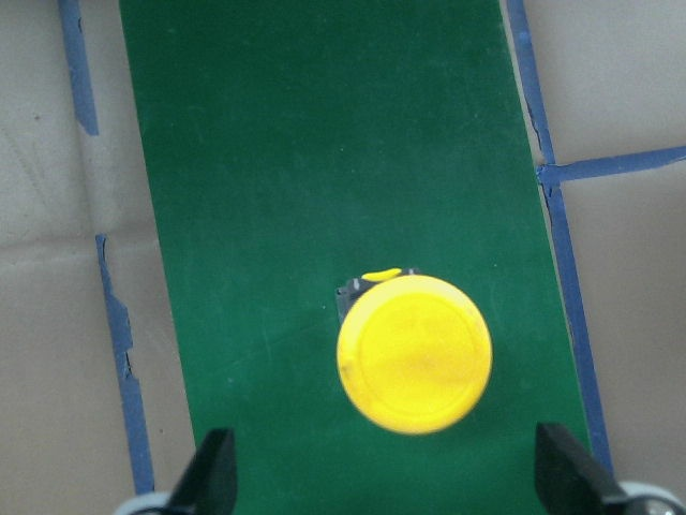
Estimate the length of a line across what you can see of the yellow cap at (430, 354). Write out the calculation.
Physical size ~ 5.4 cm
Endpoints: (338, 354), (491, 354)
Apparent size = 491 - 338 = 153 px
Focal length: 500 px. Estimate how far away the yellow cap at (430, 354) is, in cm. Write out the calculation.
Distance = focal length * physical size / apparent size = 500 * 5.4 / 153 = 17.6 cm
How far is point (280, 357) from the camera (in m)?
0.190
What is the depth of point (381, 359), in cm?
17.1
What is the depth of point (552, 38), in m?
0.280
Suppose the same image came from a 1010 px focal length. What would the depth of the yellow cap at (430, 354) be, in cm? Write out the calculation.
Distance = focal length * physical size / apparent size = 1010 * 5.4 / 153 = 35.6 cm
